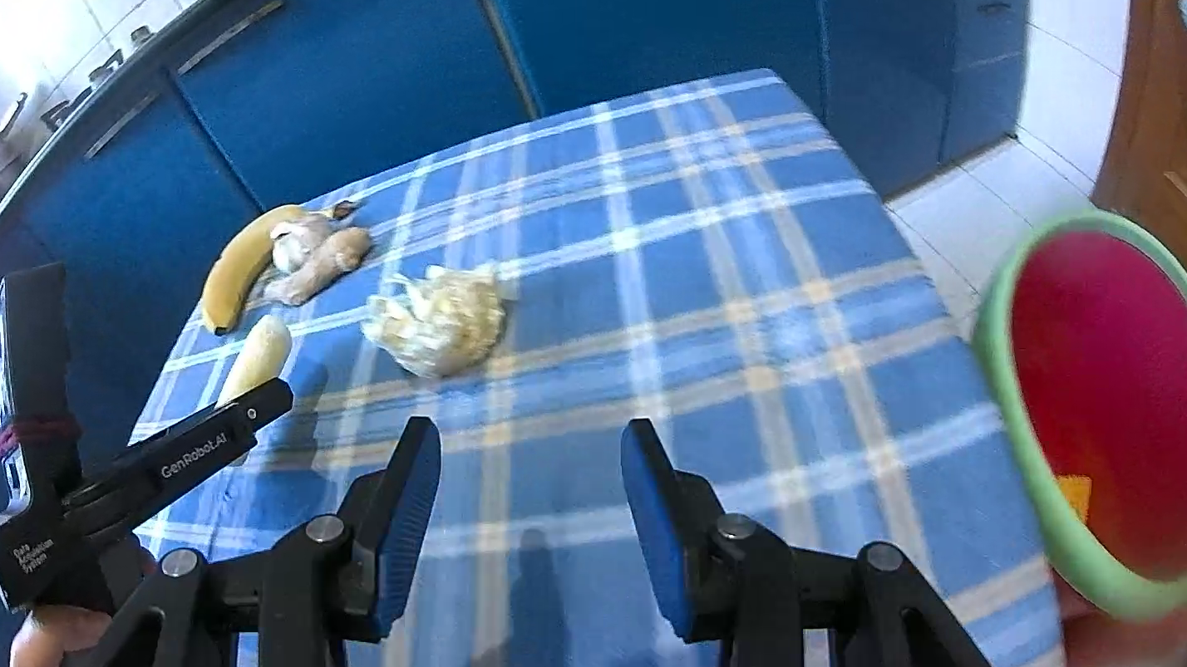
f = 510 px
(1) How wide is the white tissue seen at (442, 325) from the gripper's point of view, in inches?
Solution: 1.8
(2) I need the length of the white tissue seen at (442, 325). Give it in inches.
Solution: 2.6
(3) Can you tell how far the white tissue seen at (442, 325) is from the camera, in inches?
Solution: 8.8
